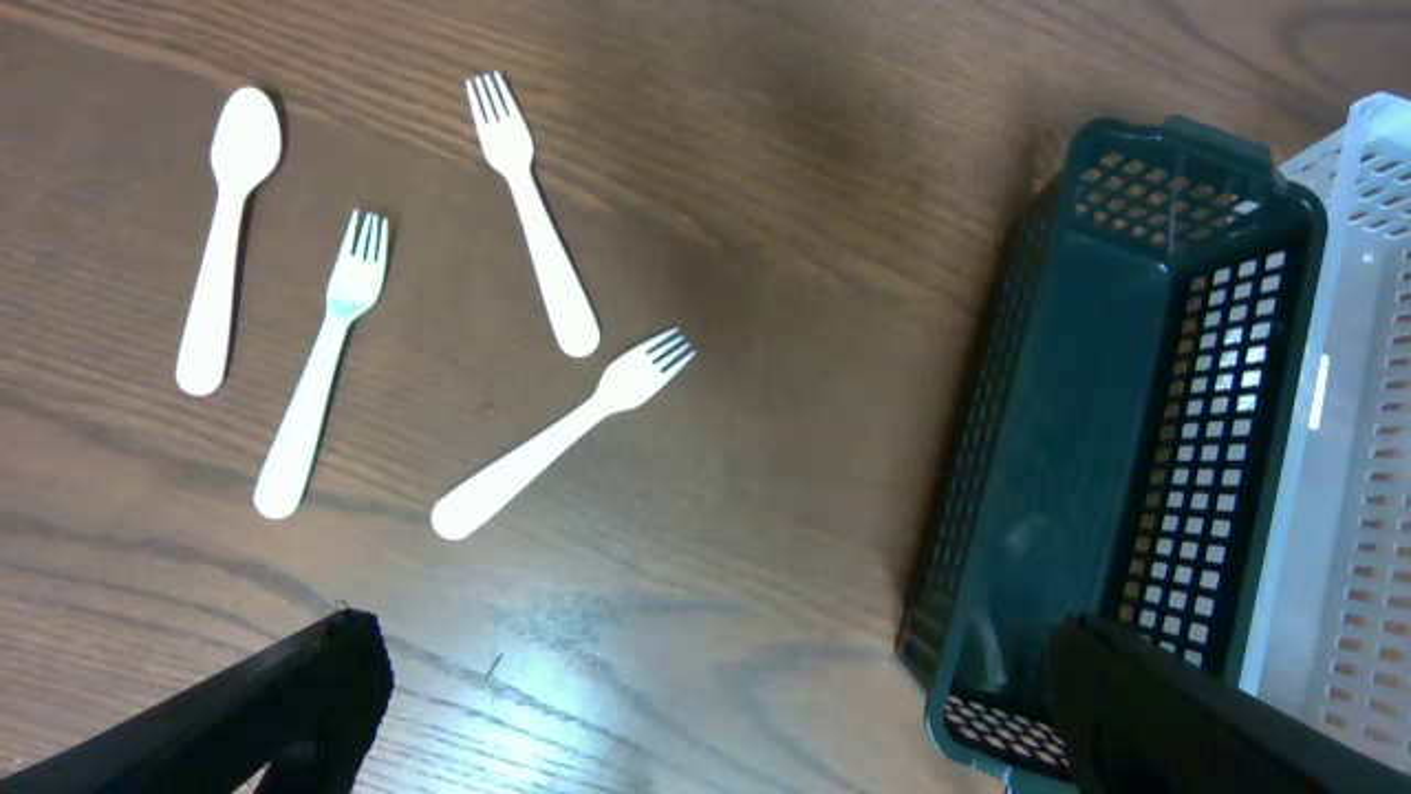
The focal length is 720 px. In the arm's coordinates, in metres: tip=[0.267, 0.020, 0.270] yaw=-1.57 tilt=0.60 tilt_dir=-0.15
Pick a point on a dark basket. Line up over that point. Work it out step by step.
Dark basket: at (1125, 442)
Going straight down, the gripper lands at: (653, 538)
Gap right in the picture: about 0.263 m
Gap up in the picture: about 0.053 m
Picture right, in the arm's axes = (cos(yaw), sin(yaw)) = (cos(-1.57), sin(-1.57)) = (0.001, -1.000)
Picture up, in the arm's axes = (-sin(yaw), cos(yaw)) = (1.000, 0.001)
Move = gap right * picture right + gap up * picture up = 0.263 * (0.001, -1.000) + 0.053 * (1.000, 0.001) = (0.053, -0.263) m
Target = tip + move = (0.267, 0.020) + (0.053, -0.263) = (0.320, -0.243) m
Distance to move = sqrt(0.053^2 + (-0.263)^2) = 0.268 m
Already lined up (within 0.02 m)? 0.268 >= 0.02, so no
